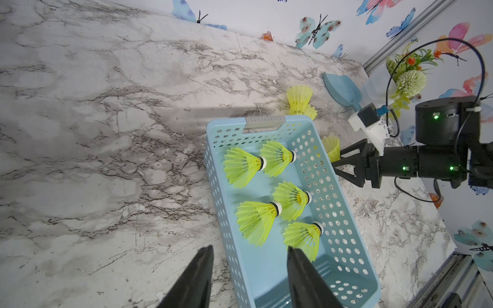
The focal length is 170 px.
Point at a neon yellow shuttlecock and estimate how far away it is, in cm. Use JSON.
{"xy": [255, 214], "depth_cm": 26.2}
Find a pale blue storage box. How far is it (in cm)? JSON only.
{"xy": [343, 264], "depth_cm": 30.1}
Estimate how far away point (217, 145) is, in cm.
28.6
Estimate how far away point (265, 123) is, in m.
0.28
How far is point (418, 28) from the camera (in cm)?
60.6
